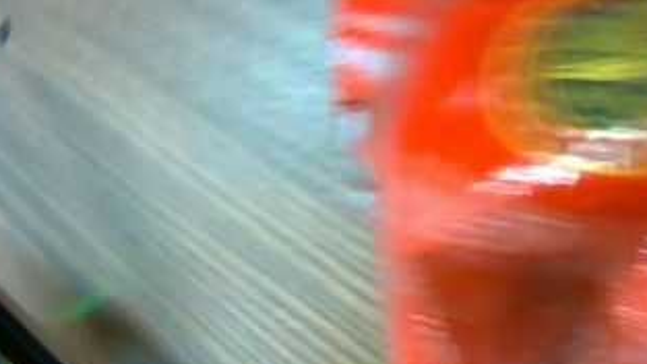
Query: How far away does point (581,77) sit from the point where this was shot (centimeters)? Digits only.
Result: 10.6
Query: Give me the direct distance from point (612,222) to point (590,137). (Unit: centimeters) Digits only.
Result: 1.6
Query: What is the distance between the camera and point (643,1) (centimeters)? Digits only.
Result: 9.8
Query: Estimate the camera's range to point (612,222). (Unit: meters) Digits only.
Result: 0.112
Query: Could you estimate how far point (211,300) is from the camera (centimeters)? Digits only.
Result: 24.3
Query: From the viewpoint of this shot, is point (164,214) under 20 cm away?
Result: no
